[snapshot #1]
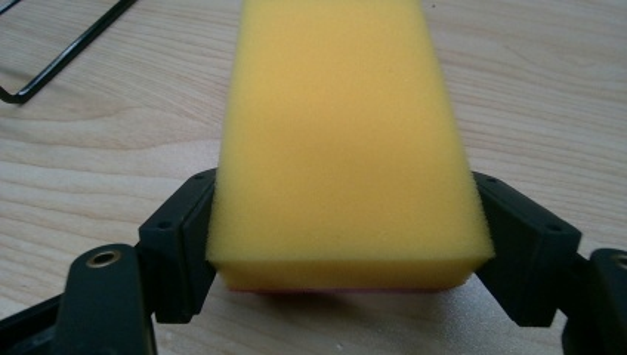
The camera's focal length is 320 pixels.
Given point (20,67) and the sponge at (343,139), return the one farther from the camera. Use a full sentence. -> Of point (20,67) and the sponge at (343,139), the more distant from the viewpoint is point (20,67).
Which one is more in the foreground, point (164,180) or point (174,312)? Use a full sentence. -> Comparing point (164,180) with point (174,312), the nearer to the camera is point (174,312).
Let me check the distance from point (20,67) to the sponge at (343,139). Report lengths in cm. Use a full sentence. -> The distance of point (20,67) from the sponge at (343,139) is about 18.0 cm.
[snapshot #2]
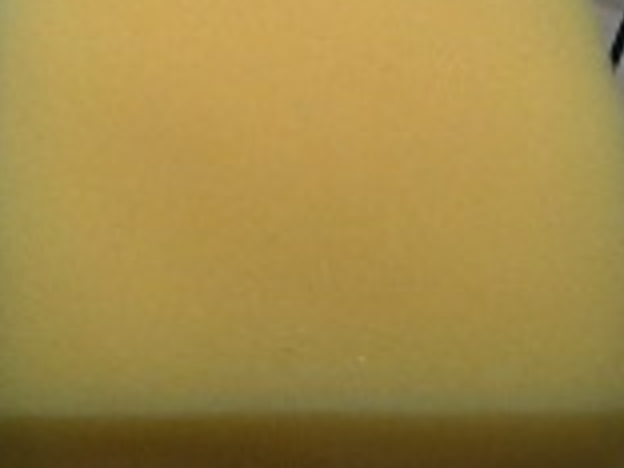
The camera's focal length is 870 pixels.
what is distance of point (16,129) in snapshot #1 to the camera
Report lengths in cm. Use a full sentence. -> The distance from the camera to point (16,129) in snapshot #1 is 14.1 cm.
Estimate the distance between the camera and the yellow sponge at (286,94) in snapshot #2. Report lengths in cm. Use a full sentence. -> The camera sees the yellow sponge at (286,94) in snapshot #2 at a depth of 8.1 cm.
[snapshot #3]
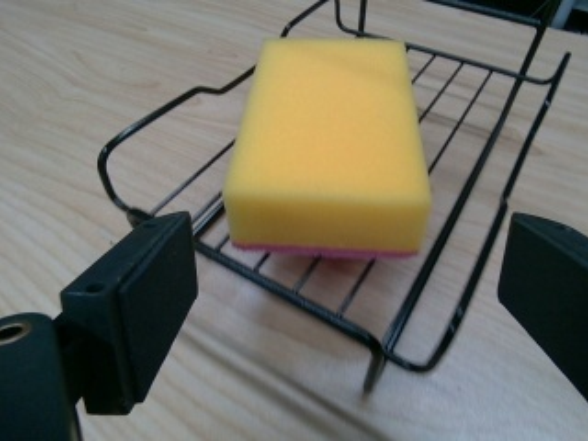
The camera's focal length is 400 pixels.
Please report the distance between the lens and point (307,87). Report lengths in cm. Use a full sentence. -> Relative to the camera, point (307,87) sits at a depth of 16.4 cm.
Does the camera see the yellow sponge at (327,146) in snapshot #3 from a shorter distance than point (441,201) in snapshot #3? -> yes
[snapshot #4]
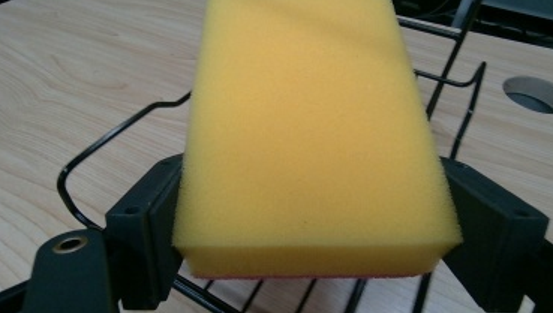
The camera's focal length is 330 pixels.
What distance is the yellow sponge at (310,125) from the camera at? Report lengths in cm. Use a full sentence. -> From the viewpoint of this photo, the yellow sponge at (310,125) is 8.3 cm away.
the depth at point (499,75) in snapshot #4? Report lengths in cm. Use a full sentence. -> From the lens, point (499,75) in snapshot #4 is about 27.6 cm away.
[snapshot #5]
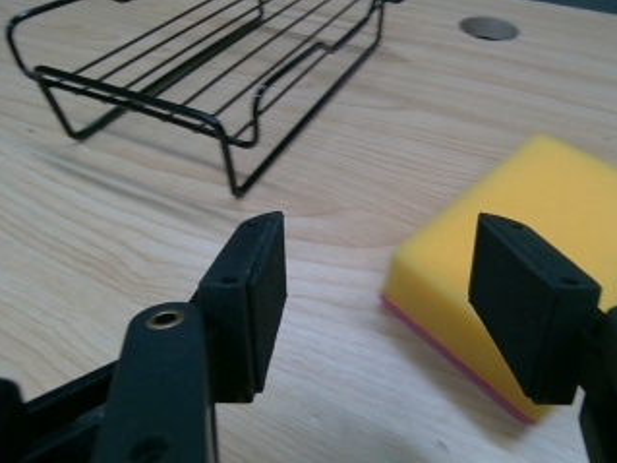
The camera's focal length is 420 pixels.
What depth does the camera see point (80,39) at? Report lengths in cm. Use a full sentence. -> The distance from the camera to point (80,39) is 33.4 cm.
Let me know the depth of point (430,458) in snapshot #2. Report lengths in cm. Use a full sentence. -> The estimated depth of point (430,458) in snapshot #2 from the camera is 7.7 cm.
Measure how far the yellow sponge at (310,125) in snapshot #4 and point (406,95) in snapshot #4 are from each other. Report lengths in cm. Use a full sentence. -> As the crow flies, the yellow sponge at (310,125) in snapshot #4 to point (406,95) in snapshot #4 is 2.9 cm.
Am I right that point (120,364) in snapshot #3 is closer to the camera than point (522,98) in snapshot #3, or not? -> yes
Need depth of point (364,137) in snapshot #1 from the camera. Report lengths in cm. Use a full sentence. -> The estimated depth of point (364,137) in snapshot #1 from the camera is 8.3 cm.
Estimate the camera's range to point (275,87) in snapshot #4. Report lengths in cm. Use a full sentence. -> The estimated depth of point (275,87) in snapshot #4 from the camera is 8.9 cm.
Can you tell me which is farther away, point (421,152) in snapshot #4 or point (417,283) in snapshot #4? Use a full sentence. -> Between point (421,152) in snapshot #4 and point (417,283) in snapshot #4, the object deeper in the scene is point (417,283) in snapshot #4.
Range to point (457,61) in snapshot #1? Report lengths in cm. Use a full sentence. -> The camera is separated from point (457,61) in snapshot #1 by 15.6 cm.
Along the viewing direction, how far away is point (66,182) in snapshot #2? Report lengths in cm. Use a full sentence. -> Along the camera's viewing axis, point (66,182) in snapshot #2 is 7.5 cm out.
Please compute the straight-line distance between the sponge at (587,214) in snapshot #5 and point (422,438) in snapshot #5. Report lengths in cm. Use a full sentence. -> The distance of the sponge at (587,214) in snapshot #5 from point (422,438) in snapshot #5 is about 10.3 cm.
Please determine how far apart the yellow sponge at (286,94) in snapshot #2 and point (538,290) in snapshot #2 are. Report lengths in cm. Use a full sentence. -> In the real scene, the yellow sponge at (286,94) in snapshot #2 and point (538,290) in snapshot #2 are separated by 2.8 cm, point to point.
